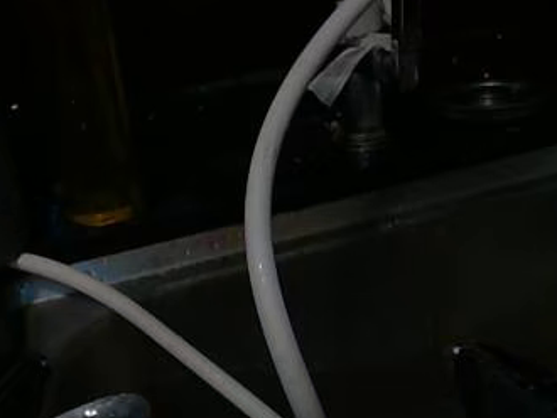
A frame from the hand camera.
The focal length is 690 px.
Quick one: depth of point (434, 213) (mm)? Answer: Estimated at 460 mm.
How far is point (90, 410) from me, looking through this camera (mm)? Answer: Roughly 229 mm from the viewpoint.
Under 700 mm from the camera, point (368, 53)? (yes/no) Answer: yes
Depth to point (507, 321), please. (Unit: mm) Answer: It's about 504 mm away.
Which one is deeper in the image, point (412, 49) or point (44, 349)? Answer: Point (412, 49) sits farther back.
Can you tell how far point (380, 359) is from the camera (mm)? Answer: Depth: 480 mm.
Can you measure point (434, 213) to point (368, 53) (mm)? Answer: Roughly 110 mm.
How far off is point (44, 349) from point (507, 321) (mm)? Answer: Around 324 mm, point to point.
